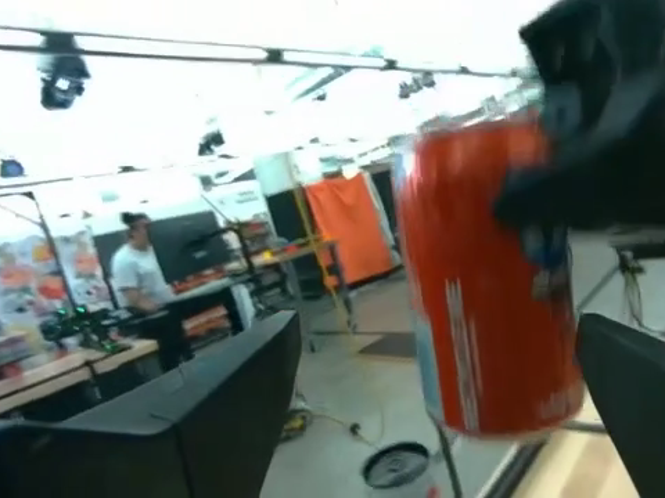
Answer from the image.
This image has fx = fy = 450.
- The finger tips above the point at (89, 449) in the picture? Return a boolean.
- True.
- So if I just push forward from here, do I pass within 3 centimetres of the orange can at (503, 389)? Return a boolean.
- False
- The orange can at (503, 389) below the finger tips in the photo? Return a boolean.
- True.
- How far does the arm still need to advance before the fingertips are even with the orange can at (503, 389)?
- About 4.0 centimetres.
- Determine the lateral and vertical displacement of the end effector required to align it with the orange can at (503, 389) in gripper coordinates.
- Right 2.8 centimetres; down 4.7 centimetres.
